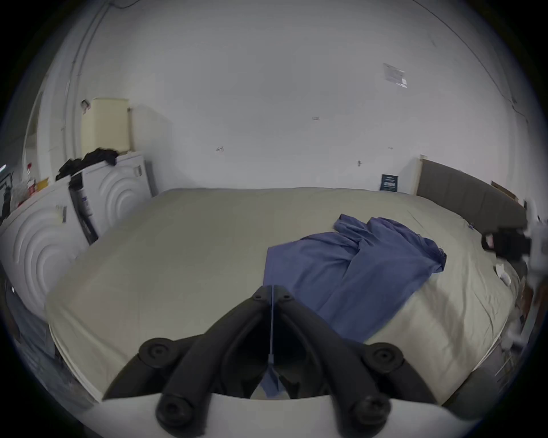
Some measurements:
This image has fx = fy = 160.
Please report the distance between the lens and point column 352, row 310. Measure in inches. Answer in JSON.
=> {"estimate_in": 10.3}
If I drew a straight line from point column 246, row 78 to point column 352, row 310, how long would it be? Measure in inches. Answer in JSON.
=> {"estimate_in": 49.1}
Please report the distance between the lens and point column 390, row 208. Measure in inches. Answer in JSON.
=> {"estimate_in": 28.4}
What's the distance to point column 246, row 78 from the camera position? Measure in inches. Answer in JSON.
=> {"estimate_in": 30.4}
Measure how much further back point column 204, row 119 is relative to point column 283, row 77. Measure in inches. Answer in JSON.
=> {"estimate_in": 4.9}
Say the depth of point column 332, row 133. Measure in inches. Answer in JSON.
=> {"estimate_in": 37.0}
